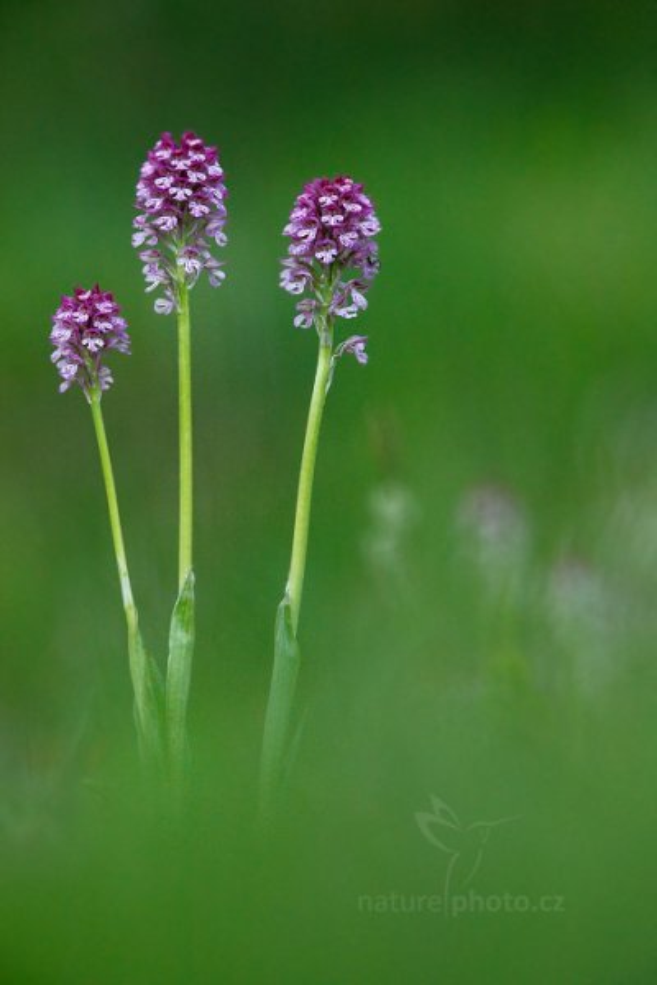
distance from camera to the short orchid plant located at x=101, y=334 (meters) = 0.502
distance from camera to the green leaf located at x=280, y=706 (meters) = 0.482
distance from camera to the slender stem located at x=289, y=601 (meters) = 0.486
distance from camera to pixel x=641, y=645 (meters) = 0.450
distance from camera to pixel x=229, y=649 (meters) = 0.528
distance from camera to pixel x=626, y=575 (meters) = 0.494
